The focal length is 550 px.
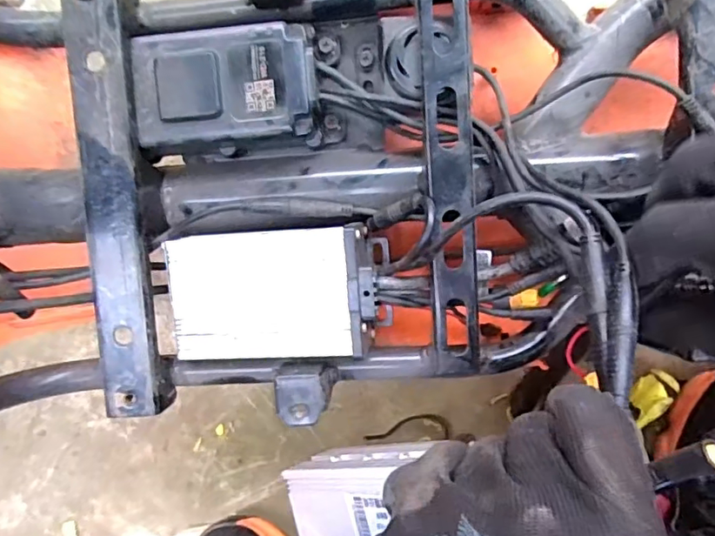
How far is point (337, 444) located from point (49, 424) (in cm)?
28.5

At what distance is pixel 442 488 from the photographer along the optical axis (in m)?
0.170

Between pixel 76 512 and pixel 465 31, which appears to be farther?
pixel 76 512

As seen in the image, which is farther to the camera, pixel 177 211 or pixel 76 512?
pixel 76 512

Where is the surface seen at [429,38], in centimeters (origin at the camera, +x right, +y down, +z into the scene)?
(3.5, -11.2, 26.7)

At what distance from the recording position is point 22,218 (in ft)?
0.925

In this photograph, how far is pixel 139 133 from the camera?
0.284 metres

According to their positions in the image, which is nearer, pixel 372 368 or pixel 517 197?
pixel 517 197

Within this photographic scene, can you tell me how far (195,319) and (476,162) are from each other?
176mm

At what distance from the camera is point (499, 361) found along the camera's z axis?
0.294m

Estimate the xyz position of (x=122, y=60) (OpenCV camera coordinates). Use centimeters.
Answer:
(-12.0, -10.6, 27.7)

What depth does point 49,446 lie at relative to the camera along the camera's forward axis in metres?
0.531

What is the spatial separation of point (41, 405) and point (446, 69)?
19.79 inches

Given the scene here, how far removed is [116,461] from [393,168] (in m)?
0.421

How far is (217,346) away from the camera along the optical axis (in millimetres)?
306

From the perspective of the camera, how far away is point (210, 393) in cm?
52.7

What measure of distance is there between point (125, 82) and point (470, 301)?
8.25 inches

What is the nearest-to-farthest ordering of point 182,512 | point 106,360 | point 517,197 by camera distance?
point 517,197 → point 106,360 → point 182,512

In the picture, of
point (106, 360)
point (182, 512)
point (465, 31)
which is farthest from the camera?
point (182, 512)

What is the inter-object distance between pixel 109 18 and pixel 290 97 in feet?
0.322

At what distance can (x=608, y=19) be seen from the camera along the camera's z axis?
0.280 meters

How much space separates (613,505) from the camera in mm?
144

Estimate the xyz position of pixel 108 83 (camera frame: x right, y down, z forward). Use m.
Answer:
(-0.126, -0.093, 0.276)
